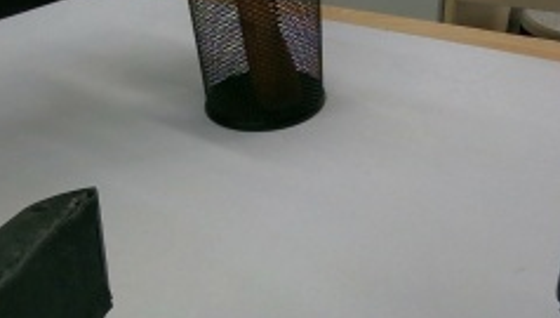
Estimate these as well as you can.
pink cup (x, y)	Not in this picture.
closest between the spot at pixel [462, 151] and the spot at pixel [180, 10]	The spot at pixel [462, 151].
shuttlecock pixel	Not found.
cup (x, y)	[309, 45]
